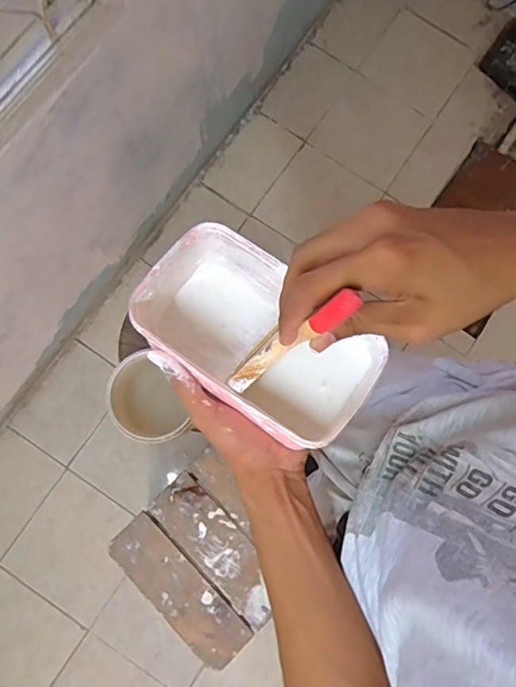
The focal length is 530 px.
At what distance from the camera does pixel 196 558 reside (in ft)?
3.100

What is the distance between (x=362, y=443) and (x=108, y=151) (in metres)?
0.951

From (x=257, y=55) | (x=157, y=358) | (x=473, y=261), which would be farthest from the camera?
(x=257, y=55)

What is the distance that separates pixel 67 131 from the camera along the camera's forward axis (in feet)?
3.249

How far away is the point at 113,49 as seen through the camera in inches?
37.64

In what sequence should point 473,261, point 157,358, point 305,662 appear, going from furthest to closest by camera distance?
point 157,358
point 305,662
point 473,261

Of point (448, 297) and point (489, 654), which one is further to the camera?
point (448, 297)

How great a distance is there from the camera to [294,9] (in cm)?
161.0

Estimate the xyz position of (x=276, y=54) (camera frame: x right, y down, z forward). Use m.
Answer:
(0.059, -0.914, 1.660)

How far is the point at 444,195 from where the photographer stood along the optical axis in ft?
5.526

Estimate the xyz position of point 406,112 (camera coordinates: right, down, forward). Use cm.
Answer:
(48.1, -75.1, 170.5)

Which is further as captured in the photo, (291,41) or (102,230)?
(291,41)

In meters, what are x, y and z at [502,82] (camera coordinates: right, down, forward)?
(0.823, -0.879, 1.765)

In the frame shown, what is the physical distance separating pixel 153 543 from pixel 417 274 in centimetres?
83.0

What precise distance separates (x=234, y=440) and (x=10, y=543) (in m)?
1.313

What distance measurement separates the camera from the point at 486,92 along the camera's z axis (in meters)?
1.739

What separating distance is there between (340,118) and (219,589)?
143.4 cm

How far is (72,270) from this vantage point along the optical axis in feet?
4.345

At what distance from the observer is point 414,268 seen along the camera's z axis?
0.272m

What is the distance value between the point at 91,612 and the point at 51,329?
2.497ft

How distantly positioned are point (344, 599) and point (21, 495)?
1.345m

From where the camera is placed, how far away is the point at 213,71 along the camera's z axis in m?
1.328

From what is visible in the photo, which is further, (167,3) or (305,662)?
(167,3)
